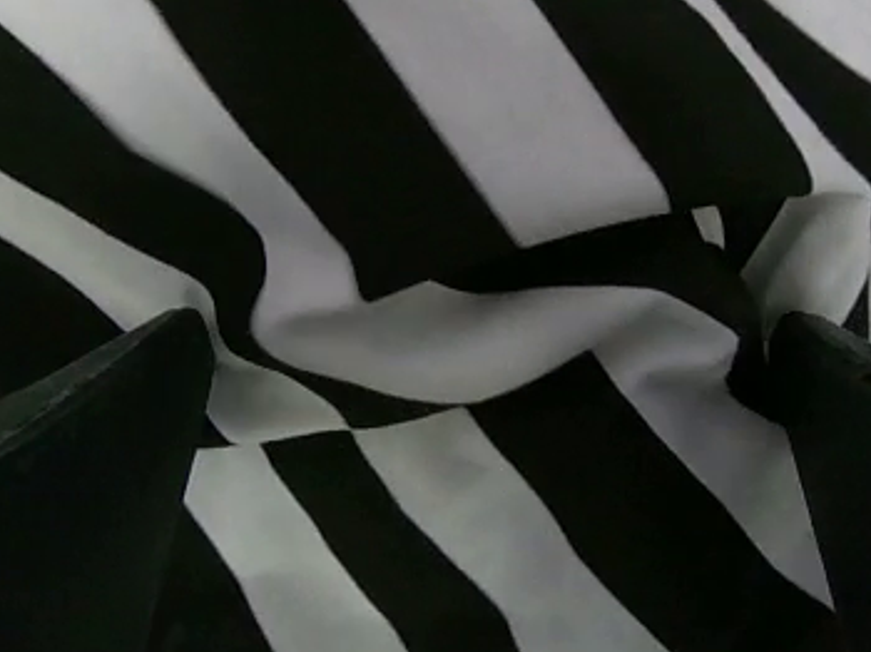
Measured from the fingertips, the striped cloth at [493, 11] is 2 inches away.
